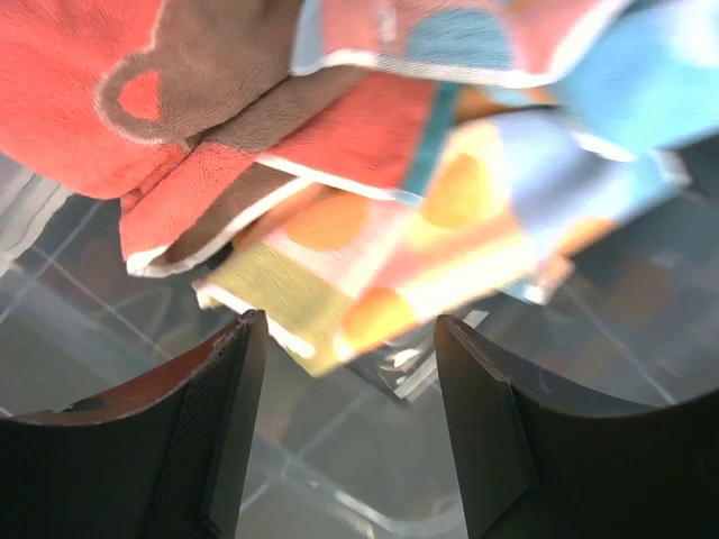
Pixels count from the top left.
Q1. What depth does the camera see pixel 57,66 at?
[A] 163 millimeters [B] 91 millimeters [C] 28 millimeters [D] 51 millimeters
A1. A

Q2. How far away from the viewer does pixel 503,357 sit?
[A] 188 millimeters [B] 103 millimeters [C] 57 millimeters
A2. B

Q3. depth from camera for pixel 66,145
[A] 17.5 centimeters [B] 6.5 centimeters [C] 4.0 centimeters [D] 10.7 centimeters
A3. A

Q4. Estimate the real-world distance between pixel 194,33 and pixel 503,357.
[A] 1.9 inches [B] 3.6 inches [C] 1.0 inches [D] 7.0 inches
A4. D

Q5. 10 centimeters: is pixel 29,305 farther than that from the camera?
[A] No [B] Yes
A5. B

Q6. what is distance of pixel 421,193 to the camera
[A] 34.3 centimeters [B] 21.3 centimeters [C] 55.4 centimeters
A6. B

